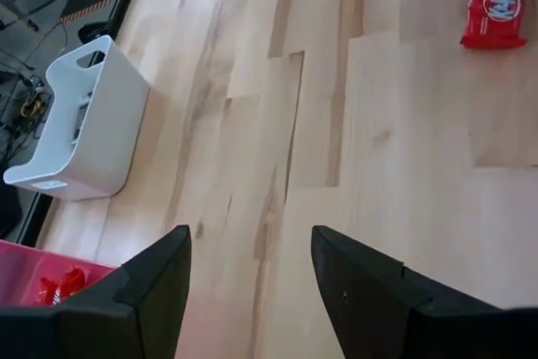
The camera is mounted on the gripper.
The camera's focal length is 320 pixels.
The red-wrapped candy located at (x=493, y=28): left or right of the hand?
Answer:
right
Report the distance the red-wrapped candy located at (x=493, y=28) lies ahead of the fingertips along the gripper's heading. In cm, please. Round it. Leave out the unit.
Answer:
16
